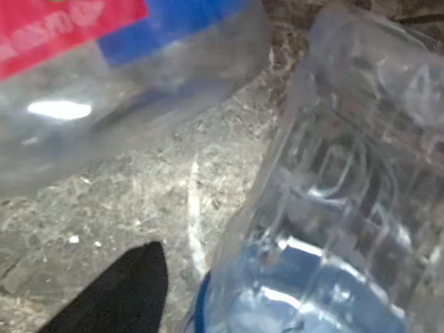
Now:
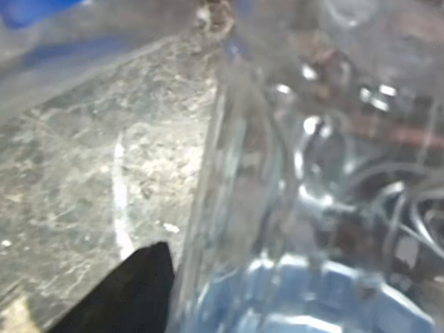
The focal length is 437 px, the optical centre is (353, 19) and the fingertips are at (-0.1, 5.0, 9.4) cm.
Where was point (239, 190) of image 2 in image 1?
[291, 200]
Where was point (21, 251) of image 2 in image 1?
[110, 251]
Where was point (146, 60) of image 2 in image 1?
[224, 92]
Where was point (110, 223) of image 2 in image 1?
[184, 229]
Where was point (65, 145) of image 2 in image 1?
[150, 162]
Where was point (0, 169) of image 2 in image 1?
[97, 180]
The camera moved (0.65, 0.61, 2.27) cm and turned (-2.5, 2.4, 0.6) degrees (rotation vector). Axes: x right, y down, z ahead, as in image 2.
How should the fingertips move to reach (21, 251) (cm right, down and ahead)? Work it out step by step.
In image 1: (110, 251)
Lens distortion: small
With the camera's turn undone = (110, 251) rotated by (2.5, -2.4, -0.6) degrees = (94, 235)
Disparity in x = 94 - 21 = 73 px
Pixels from centre = 94 - 353 = -259 px
Depth = (focal length * move right - pixels from centre * move ahead) / disparity = (437 * 0.65 - (-259) * 2.27) / 73 = (284.05 - (-587.93)) / 73 = 871.98 / 73 = 11.9 cm
Right of the camera ≈ -9.1 cm
Down from the camera ≈ 5.9 cm
From the fingertips = (right, down, depth) - fingertips = (-9.1, 5.9, 11.9) - (-0.1, 5.0, 9.4) = (-9.0, 0.9, 2.5) cm
Between the fingers? no
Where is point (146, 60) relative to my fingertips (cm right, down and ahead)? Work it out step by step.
In image 1: (224, 92)
Lens distortion: small
With the camera's turn undone = (224, 92) rotated by (2.5, -2.4, -0.6) degrees = (205, 75)
Disparity in x = 205 - 146 = 59 px
Pixels from centre = 205 - 353 = -148 px
Depth = (focal length * move right - pixels from centre * move ahead) / disparity = (437 * 0.65 - (-148) * 2.27) / 59 = (284.05 - (-335.96)) / 59 = 620.01 / 59 = 10.5 cm
Right of the camera = (x - centre x) * depth / focal length = (146 - 353) * 10.5 / 437 = -5.0 cm
Down from the camera = (y - centre y) * depth / focal length = (60 - 19) * 10.5 / 437 = 1.0 cm
From the fingertips = (right, down, depth) - fingertips = (-5.0, 1.0, 10.5) - (-0.1, 5.0, 9.4) = (-4.9, -4.0, 1.1) cm
Between the fingers? no
